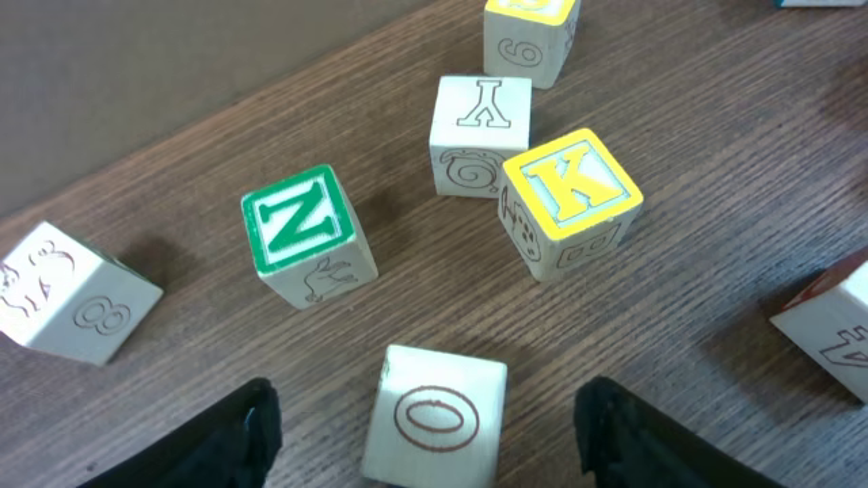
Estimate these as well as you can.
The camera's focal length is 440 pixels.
Suppose the white cube near (76, 300) gets packed so it sits right over the red drawing near (436, 438). In the photo, does the white cube near (76, 300) move left or right? Answer: right
If the centre marker had to be moved to sit on the white cube near (76, 300), should the marker go left or right? Answer: left
After turning this image 90 degrees to the right, is the yellow-topped cube near (571, 195) in the top or bottom half? Answer: bottom
Horizontally in the camera view, the space between the yellow-topped cube near (571, 195) and the red drawing near (436, 438) lies on which side of the yellow-topped cube near (571, 195), left or right? Answer: left
